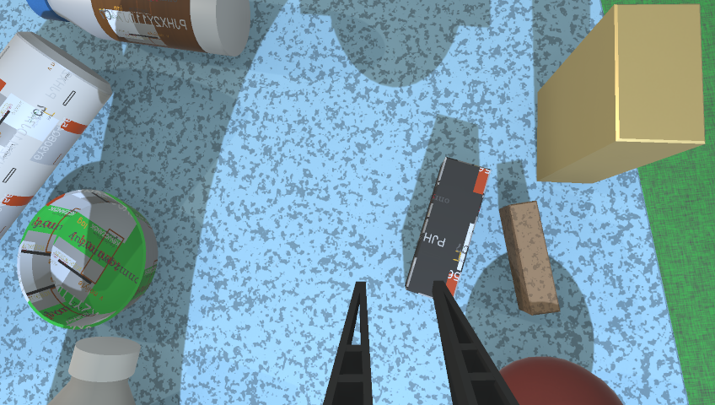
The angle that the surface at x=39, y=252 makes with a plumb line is 14 degrees.
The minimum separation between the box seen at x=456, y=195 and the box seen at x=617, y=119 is 3.1 cm.
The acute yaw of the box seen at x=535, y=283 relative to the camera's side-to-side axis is 81 degrees.
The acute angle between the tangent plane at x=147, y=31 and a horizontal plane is 67 degrees.
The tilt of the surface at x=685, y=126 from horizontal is 0 degrees.
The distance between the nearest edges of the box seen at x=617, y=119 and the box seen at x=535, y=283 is 1.6 cm.
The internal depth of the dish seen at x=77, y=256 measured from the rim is 1.7 cm.
